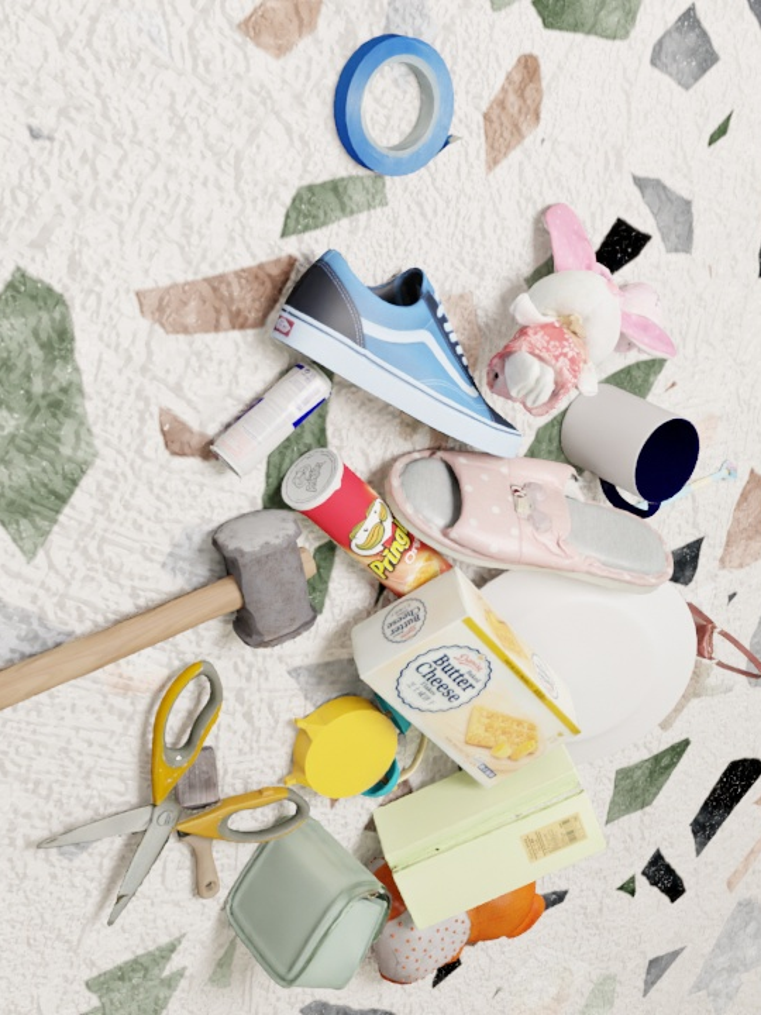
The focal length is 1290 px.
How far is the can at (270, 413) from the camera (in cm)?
92.8
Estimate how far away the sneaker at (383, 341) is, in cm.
96.7
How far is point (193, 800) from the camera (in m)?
1.031
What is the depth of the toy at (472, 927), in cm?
123.0
